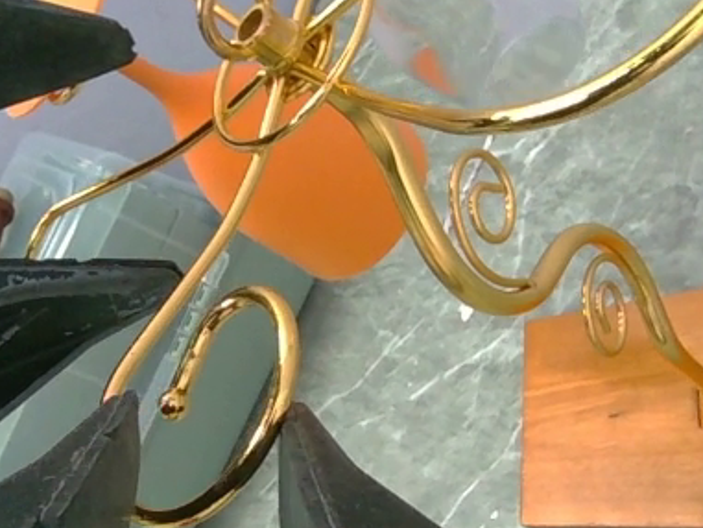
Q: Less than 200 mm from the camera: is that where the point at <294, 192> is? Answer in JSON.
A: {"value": false}
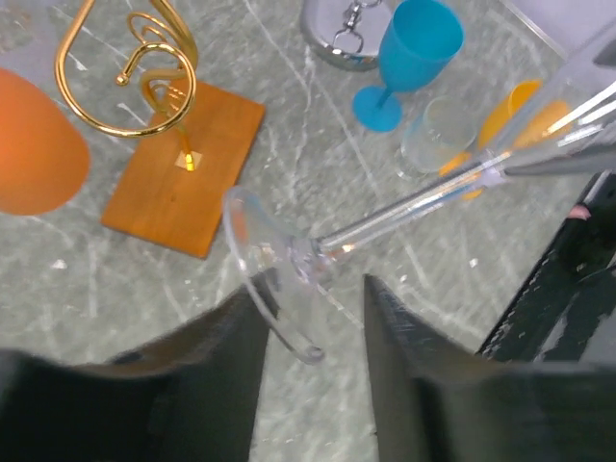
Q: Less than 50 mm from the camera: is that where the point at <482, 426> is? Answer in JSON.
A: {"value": true}
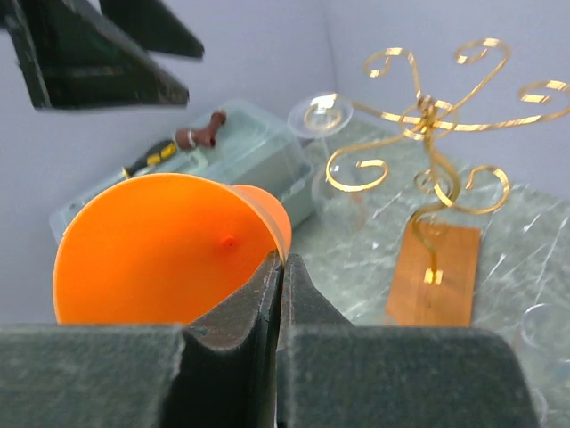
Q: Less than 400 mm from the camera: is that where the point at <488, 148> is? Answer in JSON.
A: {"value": false}
